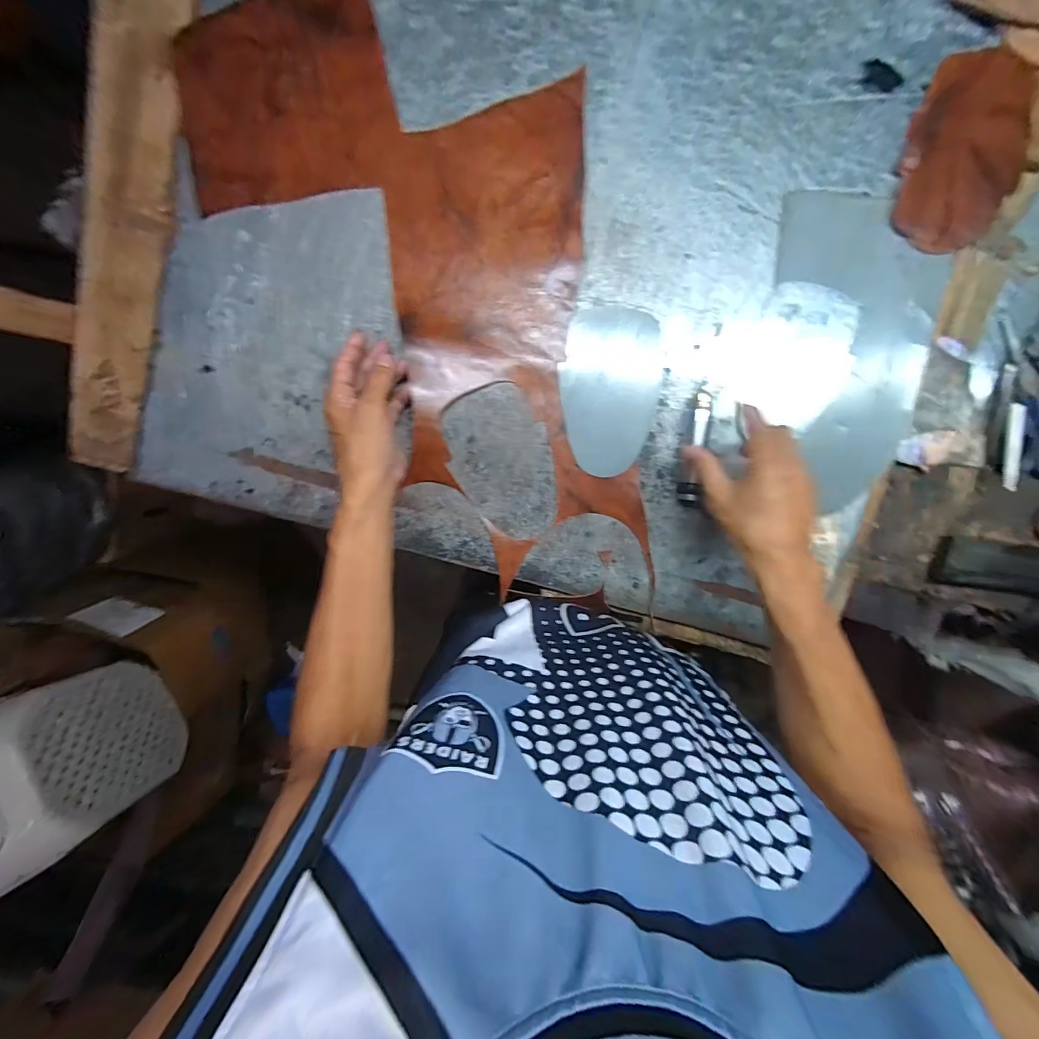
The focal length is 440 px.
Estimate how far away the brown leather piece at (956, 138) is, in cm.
40.2
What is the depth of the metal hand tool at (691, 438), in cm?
44.8
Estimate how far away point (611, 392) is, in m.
0.456
